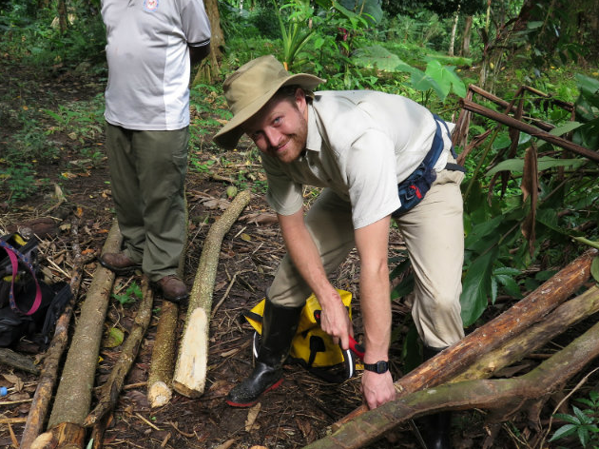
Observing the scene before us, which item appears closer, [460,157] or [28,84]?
[460,157]

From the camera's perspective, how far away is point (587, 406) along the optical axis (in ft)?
8.16

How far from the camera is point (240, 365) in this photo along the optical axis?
121 inches

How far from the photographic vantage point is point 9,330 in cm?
289

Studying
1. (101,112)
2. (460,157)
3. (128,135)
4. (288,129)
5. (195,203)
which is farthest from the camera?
(101,112)

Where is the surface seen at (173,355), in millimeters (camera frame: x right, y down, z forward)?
(-729, 756, 2999)

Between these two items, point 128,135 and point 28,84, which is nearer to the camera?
point 128,135

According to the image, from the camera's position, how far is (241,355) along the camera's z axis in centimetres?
316

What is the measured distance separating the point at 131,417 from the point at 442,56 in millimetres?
11761

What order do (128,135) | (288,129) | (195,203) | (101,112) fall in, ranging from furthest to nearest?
1. (101,112)
2. (195,203)
3. (128,135)
4. (288,129)

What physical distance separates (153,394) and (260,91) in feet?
5.49

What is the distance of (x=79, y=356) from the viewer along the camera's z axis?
279 cm

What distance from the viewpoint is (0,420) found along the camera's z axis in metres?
2.59

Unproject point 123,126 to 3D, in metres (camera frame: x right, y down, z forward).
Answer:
(-1.12, -0.62, 3.31)

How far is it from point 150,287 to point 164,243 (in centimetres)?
33

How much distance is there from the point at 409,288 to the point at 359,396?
0.65 m

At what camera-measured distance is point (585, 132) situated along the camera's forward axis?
2.85 meters

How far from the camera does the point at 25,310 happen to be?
2.95 metres

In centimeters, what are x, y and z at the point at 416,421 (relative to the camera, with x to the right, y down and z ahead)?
(59, 99, 261)

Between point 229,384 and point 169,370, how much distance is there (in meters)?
0.34

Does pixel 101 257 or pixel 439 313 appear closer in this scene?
pixel 439 313

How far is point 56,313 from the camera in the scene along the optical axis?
10.2ft

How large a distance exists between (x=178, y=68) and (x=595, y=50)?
8015mm
